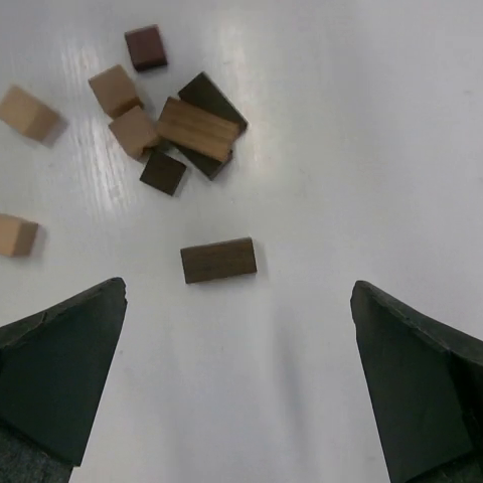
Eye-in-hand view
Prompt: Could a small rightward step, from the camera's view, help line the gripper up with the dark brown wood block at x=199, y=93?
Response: No

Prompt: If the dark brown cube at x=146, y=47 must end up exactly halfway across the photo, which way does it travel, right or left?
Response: Right

